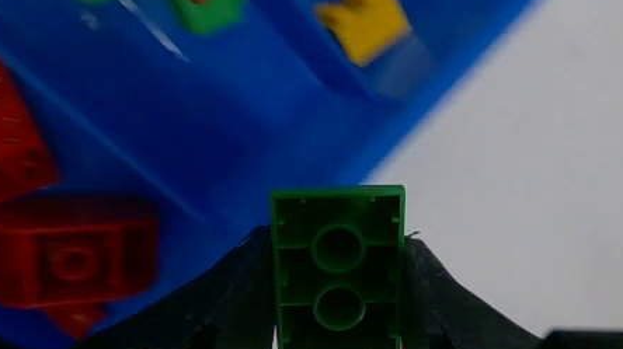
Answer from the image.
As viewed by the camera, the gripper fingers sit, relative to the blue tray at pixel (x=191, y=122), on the right.
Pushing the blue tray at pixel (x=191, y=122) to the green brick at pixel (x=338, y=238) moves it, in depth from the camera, closer
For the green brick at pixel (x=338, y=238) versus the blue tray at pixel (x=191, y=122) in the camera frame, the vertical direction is down.
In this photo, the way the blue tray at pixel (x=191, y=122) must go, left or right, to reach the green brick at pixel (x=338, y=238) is right.
